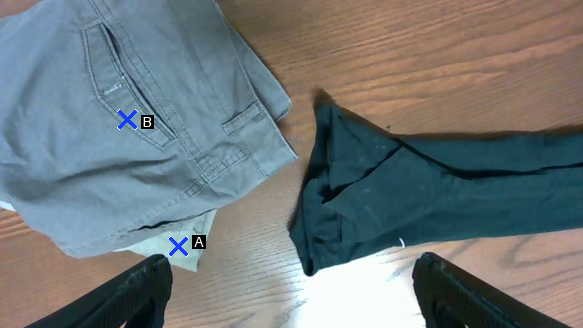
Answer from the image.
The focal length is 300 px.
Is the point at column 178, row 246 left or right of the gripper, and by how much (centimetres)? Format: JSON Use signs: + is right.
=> {"right_cm": -13.0}
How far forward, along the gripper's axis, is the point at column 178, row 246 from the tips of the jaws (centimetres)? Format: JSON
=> {"result_cm": 18.6}
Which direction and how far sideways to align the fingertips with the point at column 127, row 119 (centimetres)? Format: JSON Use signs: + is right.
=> {"right_cm": -14.3}
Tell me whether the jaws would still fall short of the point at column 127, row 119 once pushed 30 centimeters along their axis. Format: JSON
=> {"result": false}
